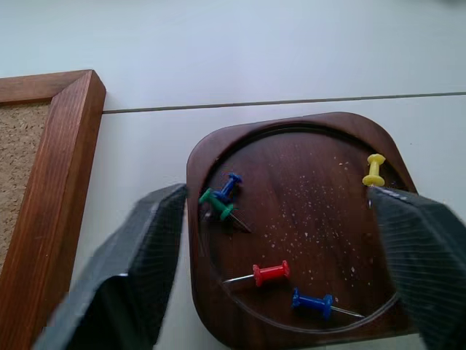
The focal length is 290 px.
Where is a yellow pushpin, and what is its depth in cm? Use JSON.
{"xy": [376, 160], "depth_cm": 14.4}
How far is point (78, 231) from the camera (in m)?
0.138
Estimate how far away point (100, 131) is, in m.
0.166
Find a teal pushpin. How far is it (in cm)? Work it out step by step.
Position in the image: (226, 211)
Opposite edges: (203, 193), (251, 231)
Size in pixels = √((251 − 203)² + (231 − 193)²) = 61 px
True size ≈ 2.9 cm
Depth = focal length × true size / size in pixels = 290 × 2.9 / 61 = 13.8 cm
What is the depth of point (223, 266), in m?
0.127
